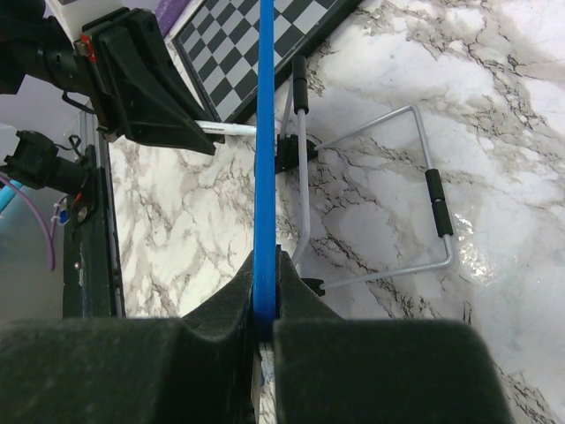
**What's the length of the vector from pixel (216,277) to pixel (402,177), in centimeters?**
Just about 22.4 cm.

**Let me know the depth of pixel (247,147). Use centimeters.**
Looks like 43.0 cm.

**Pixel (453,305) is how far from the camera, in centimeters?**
24.1 cm, roughly.

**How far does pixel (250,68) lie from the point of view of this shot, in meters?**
About 0.445 m from the camera.

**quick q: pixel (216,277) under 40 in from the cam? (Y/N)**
Y

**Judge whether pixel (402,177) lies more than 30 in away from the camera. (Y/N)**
N

